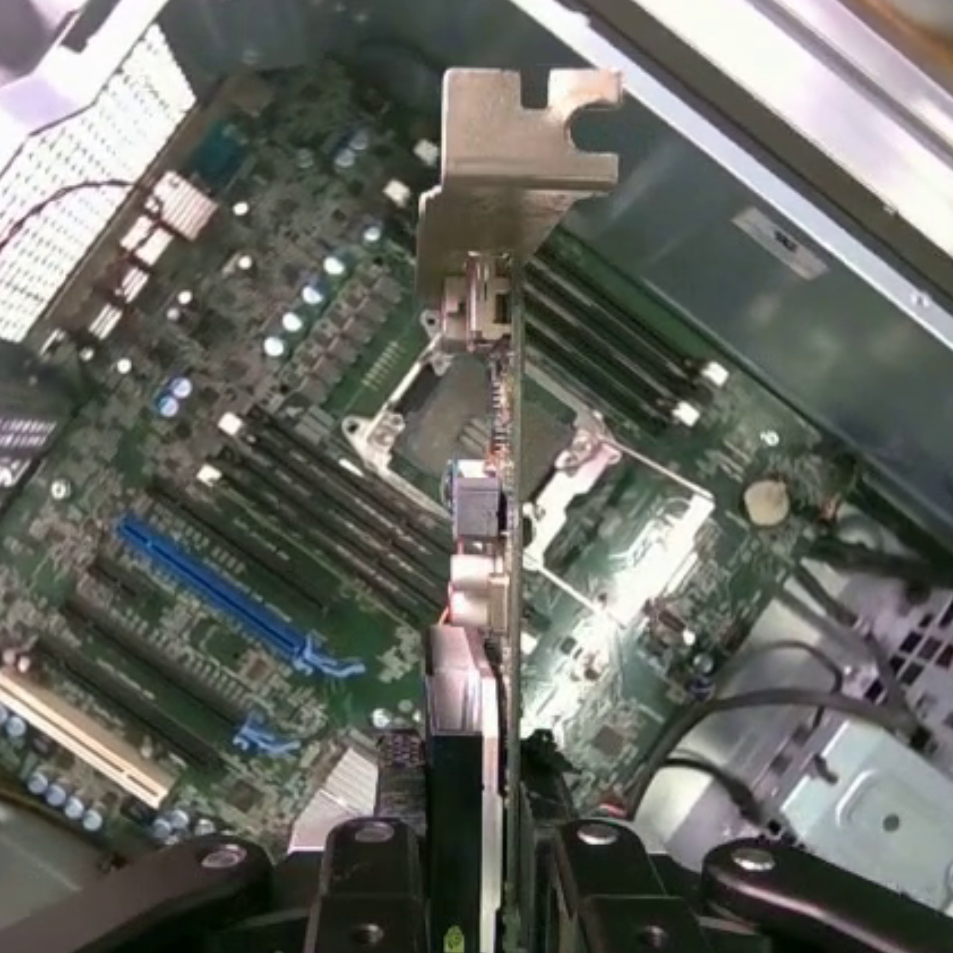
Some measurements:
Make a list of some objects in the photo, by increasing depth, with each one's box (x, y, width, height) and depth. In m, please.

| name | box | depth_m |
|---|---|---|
| black cable | [625, 688, 294, 131] | 0.329 |
| black cable | [795, 566, 122, 154] | 0.397 |
| black cable | [661, 754, 106, 74] | 0.399 |

